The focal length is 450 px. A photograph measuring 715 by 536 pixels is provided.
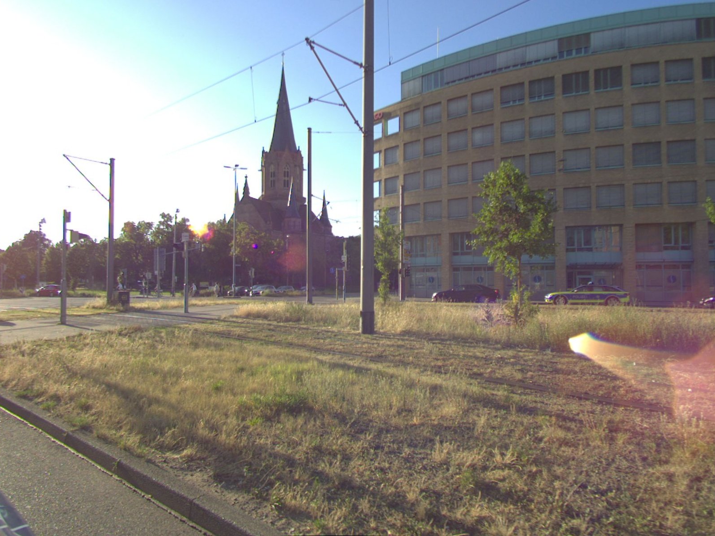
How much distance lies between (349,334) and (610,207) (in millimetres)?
38095

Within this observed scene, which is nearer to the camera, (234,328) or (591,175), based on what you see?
(234,328)

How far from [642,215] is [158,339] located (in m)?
42.8

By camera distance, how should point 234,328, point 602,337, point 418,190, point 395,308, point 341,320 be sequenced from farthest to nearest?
1. point 418,190
2. point 395,308
3. point 341,320
4. point 234,328
5. point 602,337

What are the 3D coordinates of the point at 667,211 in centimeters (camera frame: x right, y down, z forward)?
(2691, -483, 4005)

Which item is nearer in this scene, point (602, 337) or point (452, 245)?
point (602, 337)

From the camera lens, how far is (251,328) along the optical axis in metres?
13.4

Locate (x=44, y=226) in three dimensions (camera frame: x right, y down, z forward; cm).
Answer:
(-5362, -695, 7411)

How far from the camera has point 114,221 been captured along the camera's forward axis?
21549 millimetres

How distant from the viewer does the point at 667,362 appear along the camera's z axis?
7.93 metres

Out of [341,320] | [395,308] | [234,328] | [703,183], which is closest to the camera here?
[234,328]

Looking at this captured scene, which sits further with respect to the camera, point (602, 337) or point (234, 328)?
point (234, 328)

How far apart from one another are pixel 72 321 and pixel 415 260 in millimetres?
39111

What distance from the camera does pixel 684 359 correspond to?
305 inches

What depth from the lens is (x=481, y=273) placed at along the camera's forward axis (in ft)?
152

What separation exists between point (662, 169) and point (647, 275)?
29.7ft

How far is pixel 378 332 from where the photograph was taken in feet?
40.6

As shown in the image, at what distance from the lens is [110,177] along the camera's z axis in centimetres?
2147

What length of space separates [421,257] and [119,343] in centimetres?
4505

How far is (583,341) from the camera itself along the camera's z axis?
899 centimetres

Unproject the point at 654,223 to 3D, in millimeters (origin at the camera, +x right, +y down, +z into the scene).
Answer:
(26261, -3809, 40728)

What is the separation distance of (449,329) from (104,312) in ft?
53.6

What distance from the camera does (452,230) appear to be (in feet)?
156
